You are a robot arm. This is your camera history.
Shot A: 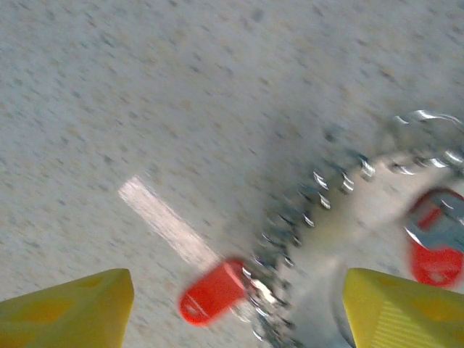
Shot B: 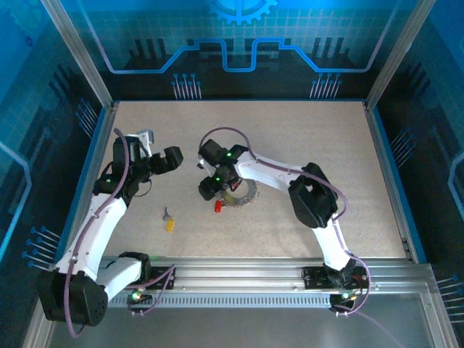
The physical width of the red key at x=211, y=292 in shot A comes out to 2.3 cm.
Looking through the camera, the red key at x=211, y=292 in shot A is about 15.2 cm away.
